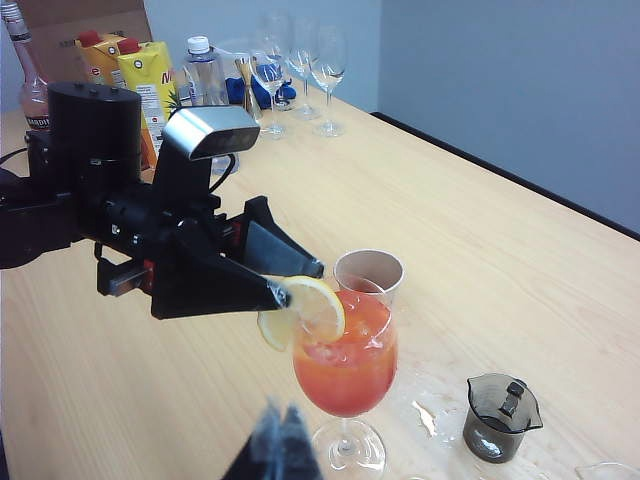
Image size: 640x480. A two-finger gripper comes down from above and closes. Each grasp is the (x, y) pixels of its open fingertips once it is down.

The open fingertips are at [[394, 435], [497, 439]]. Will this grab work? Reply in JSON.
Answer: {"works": false, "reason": "finger_hits_object"}

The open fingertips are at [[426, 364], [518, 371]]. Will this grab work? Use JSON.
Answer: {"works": false, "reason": "misses"}

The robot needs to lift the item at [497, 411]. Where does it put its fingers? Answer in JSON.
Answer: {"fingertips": [[452, 393], [551, 438]]}

